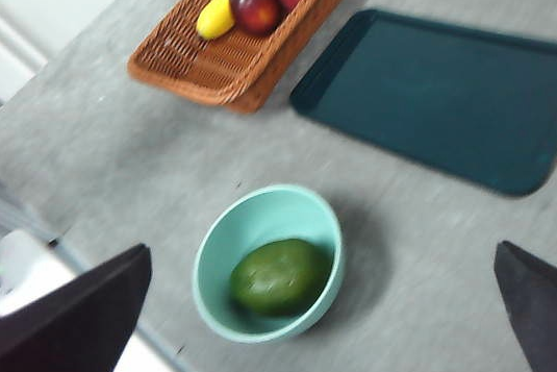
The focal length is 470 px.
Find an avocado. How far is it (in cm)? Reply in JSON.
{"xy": [280, 276], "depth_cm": 34.9}
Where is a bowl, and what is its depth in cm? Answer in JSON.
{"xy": [254, 220], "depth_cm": 40.1}
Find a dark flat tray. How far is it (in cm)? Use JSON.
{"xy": [450, 95], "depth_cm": 44.3}
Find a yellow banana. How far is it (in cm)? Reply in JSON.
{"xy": [217, 18], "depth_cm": 58.4}
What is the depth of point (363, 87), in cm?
48.6
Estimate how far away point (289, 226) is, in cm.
40.3
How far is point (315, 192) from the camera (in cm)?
43.7
